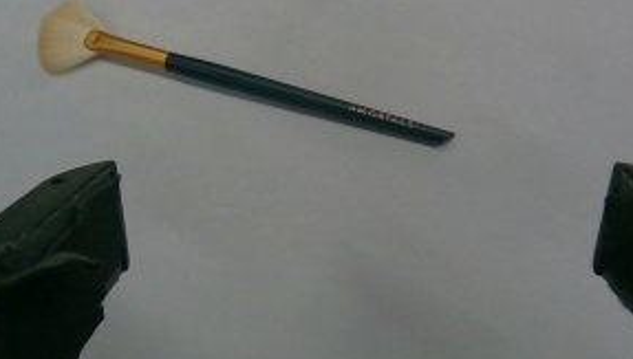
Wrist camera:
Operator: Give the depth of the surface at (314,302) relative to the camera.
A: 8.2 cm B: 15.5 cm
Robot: B
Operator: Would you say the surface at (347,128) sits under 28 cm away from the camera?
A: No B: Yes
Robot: B
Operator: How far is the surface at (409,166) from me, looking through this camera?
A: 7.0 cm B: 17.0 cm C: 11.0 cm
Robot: B
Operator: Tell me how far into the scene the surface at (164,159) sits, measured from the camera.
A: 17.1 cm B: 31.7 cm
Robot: A
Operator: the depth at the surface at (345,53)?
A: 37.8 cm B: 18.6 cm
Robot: B
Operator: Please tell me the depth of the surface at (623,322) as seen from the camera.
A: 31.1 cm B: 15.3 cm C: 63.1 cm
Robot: B
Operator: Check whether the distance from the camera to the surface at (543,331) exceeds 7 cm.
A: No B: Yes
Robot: B
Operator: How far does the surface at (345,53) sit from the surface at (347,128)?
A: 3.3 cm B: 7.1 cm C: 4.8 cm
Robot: A
